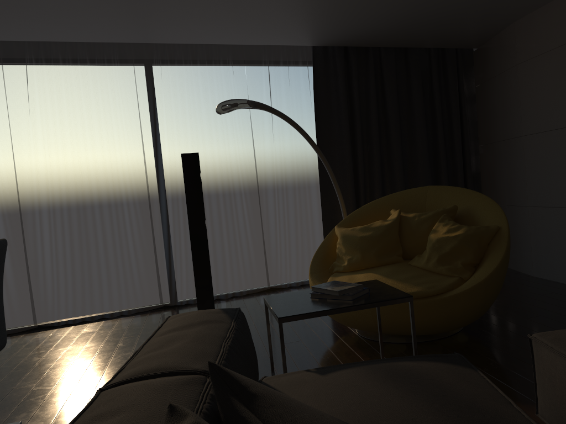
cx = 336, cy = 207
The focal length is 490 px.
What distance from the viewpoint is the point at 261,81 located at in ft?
17.2

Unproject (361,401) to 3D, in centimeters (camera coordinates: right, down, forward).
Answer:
(7, 56, 141)

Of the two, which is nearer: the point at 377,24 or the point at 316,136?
the point at 377,24

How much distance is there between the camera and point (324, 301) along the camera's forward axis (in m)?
2.19

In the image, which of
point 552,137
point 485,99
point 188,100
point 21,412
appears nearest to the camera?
point 21,412

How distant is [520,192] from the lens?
491 centimetres

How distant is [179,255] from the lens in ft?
16.1

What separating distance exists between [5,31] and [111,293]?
2.40 m

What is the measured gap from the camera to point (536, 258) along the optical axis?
4.75 meters

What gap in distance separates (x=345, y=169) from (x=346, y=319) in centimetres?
218

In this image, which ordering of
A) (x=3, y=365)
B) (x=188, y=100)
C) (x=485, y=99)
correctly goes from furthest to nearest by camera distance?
(x=485, y=99), (x=188, y=100), (x=3, y=365)

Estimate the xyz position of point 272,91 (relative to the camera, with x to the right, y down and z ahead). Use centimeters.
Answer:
(-69, -126, 528)

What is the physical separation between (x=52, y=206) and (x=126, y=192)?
0.64 metres

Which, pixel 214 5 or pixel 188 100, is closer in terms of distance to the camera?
pixel 214 5

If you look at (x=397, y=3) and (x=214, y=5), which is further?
(x=397, y=3)

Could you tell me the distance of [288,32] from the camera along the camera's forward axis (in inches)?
173

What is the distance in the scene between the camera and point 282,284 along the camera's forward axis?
17.4 feet

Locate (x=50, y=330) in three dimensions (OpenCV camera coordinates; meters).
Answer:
(-2.62, 1.13, 4.44)

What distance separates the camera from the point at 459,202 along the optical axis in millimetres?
3752

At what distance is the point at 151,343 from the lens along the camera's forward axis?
1.42 m

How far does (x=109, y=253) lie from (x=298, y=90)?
2.58 meters

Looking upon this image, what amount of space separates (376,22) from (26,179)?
3.48 meters

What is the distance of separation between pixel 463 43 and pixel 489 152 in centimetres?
124
